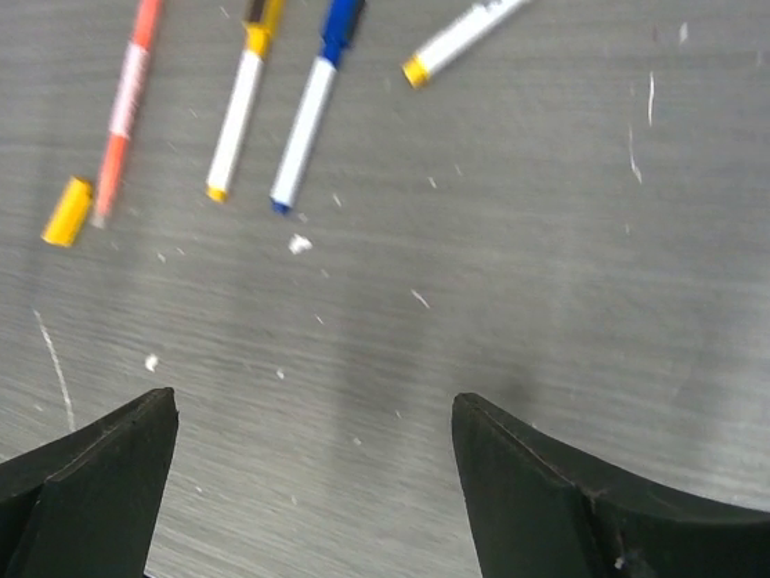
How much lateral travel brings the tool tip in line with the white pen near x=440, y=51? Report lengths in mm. 52 mm to the right
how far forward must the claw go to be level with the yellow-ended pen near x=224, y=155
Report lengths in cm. 16.1 cm
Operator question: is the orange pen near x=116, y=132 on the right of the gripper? No
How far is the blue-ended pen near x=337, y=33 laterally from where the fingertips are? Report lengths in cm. 1.0 cm to the right
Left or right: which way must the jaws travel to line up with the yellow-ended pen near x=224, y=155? Left
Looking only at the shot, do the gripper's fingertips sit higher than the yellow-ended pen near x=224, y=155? No
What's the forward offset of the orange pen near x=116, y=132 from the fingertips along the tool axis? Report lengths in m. 0.196 m
